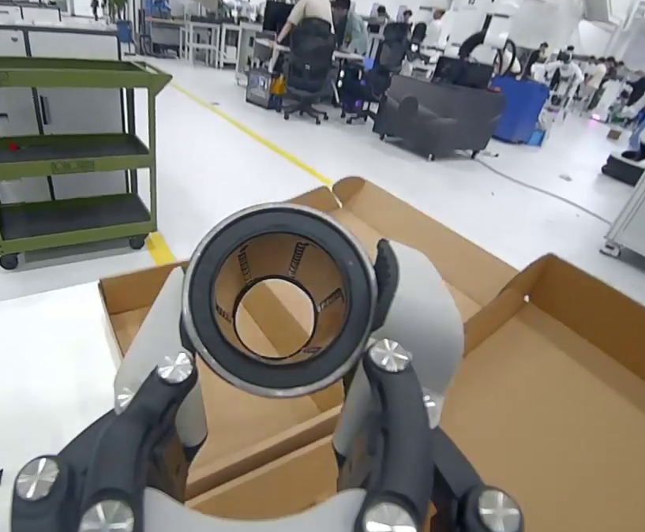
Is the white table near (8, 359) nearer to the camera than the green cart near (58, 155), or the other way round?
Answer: the white table
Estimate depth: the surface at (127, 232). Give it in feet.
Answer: 5.0 feet
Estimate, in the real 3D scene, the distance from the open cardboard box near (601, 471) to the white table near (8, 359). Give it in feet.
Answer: 2.1 feet
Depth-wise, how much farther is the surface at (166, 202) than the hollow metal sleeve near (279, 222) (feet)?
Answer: 6.0 feet
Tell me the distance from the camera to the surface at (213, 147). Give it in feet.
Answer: 8.7 feet
